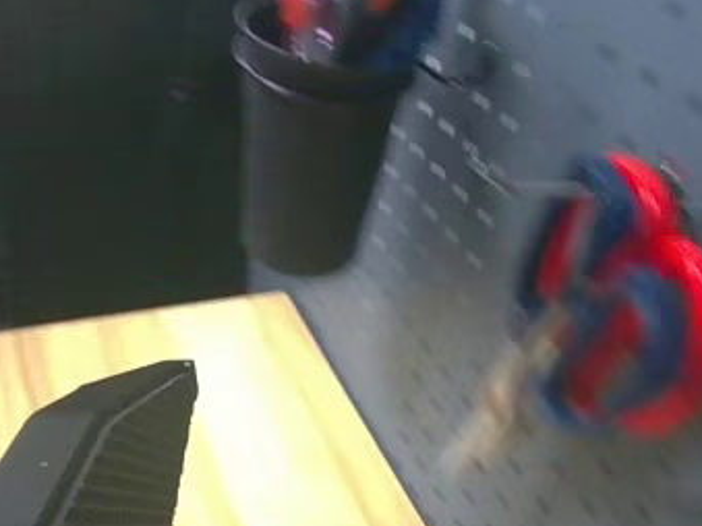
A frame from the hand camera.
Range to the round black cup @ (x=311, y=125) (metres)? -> approximately 0.335 m
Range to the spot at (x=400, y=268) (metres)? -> approximately 0.464 m
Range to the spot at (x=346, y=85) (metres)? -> approximately 0.321 m
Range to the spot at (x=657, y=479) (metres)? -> approximately 0.285 m
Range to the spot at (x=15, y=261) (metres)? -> approximately 0.841 m
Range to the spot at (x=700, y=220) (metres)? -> approximately 0.255 m
